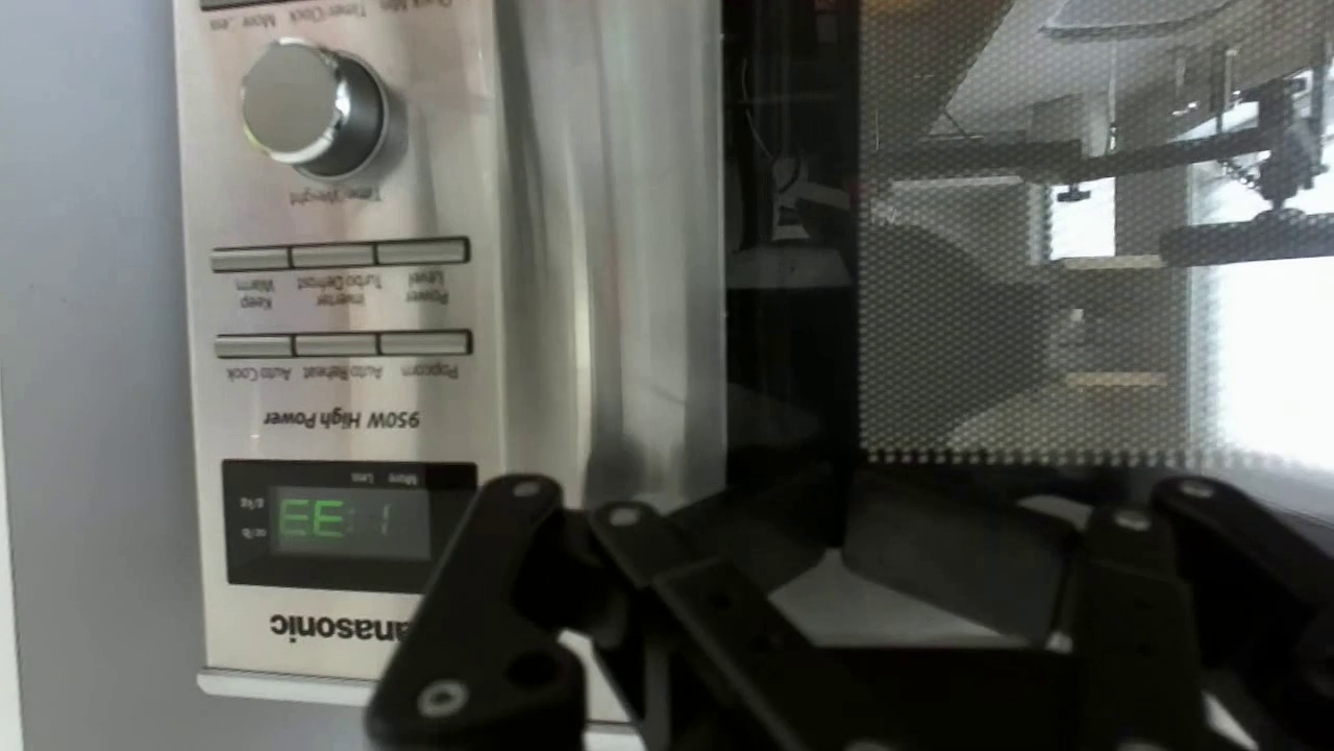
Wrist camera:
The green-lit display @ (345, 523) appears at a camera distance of 18.1 cm.
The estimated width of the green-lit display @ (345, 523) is 1.6 cm.
